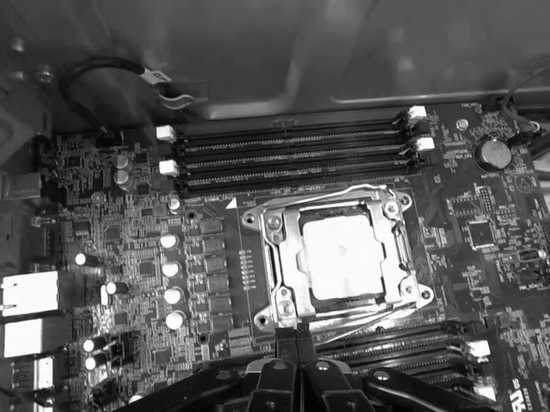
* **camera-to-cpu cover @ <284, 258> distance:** 0.186 metres
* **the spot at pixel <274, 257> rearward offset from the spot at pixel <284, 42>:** 0.034 metres
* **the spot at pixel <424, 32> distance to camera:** 0.157 metres
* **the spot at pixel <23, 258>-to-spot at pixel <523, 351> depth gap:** 0.029 metres
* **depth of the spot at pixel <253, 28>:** 0.143 metres
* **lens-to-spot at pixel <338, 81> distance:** 0.188 metres
